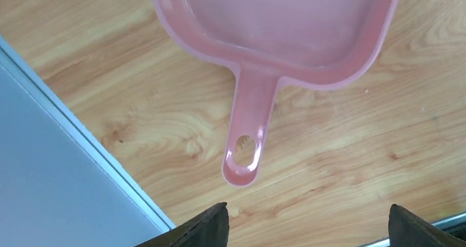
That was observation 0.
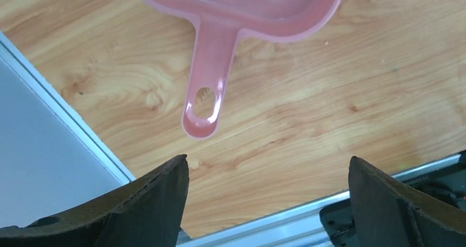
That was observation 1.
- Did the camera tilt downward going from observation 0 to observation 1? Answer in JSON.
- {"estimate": "yes"}
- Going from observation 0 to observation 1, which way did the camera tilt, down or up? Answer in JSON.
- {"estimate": "down"}
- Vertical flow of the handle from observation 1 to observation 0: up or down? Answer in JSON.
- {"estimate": "down"}
